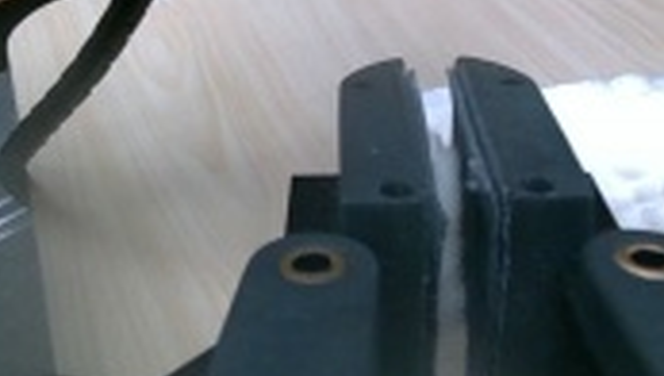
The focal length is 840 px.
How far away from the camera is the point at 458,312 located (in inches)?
3.60

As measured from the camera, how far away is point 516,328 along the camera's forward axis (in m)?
0.08

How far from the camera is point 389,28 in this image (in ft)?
1.12

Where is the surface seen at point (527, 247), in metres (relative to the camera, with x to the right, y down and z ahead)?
(0.019, 0.005, 0.079)

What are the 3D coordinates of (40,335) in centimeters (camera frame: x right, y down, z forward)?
(-41.2, 20.6, 122.6)

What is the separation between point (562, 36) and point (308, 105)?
0.330 feet

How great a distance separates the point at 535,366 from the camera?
0.08 meters

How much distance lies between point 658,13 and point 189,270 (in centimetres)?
19.4

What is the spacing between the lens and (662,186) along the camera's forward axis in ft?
0.38

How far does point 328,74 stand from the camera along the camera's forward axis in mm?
332

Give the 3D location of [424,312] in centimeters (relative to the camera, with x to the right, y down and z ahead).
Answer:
(0.9, 1.2, 8.2)

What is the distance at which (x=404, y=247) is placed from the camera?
0.263ft

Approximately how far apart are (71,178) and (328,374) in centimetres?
29.0

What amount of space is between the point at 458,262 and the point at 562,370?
1.6 cm

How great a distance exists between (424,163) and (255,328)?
0.095ft

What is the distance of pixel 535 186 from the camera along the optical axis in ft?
0.27

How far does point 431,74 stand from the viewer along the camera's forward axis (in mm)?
316
